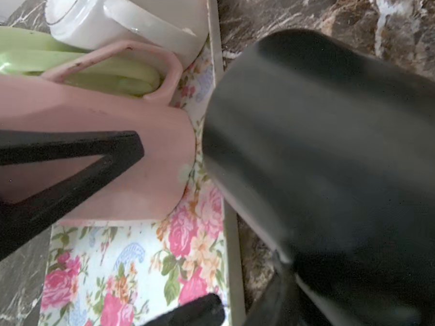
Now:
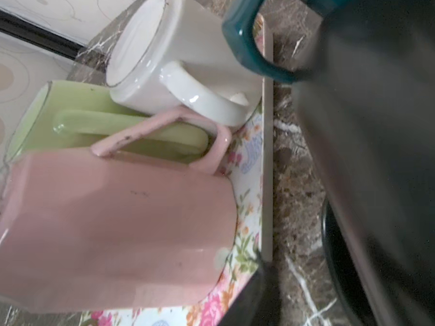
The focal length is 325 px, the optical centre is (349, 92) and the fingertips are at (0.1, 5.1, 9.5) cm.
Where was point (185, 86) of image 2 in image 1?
[132, 15]
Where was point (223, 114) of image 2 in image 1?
[172, 40]
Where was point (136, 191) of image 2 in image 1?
[94, 110]
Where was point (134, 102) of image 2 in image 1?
[79, 38]
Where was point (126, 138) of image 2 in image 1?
[77, 65]
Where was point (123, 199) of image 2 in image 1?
[82, 115]
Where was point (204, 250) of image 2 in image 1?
[167, 165]
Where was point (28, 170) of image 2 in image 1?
out of view
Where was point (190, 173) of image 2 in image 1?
[145, 103]
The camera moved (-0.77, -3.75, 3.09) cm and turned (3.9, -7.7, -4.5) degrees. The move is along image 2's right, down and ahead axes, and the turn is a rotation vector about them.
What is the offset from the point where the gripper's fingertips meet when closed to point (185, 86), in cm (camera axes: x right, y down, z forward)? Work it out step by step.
Match in image 1: (132, 15)
Lens distortion: small, but non-square pixels can throw off triangulation
Depth by eye ~ 19.5 cm
Right of the camera = (x - centre x) * depth / focal length = (185 - 349) * 19.5 / 325 = -9.8 cm
Down from the camera = (y - centre y) * depth / focal length = (86 - 92) * 19.5 / 325 = -0.4 cm
From the fingertips = (right, down, depth) - fingertips = (-9.8, -0.4, 19.5) - (0.1, 5.1, 9.5) = (-9.9, -5.5, 10.0) cm
Would the fingertips close on that exact spot? no
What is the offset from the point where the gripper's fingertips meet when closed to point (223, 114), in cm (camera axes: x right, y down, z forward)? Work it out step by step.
Match in image 1: (172, 40)
Lens distortion: small, but non-square pixels can throw off triangulation
Depth by eye ~ 20.3 cm
Right of the camera = (x - centre x) * depth / focal length = (223 - 349) * 20.3 / 325 = -7.9 cm
Down from the camera = (y - centre y) * depth / focal length = (114 - 92) * 20.3 / 325 = 1.4 cm
From the fingertips = (right, down, depth) - fingertips = (-7.9, 1.4, 20.3) - (0.1, 5.1, 9.5) = (-8.0, -3.7, 10.8) cm
Would the fingertips close on that exact spot? no
